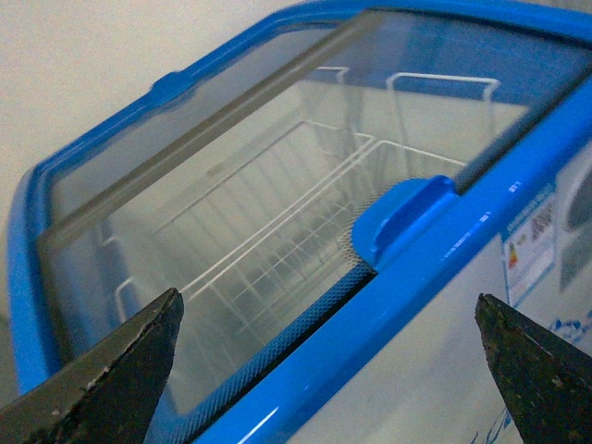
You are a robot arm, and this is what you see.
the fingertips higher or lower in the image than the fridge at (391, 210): lower
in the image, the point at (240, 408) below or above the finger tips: below
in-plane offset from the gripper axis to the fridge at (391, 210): right: 2.1 in and down: 1.6 in
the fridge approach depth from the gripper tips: 5.2 in
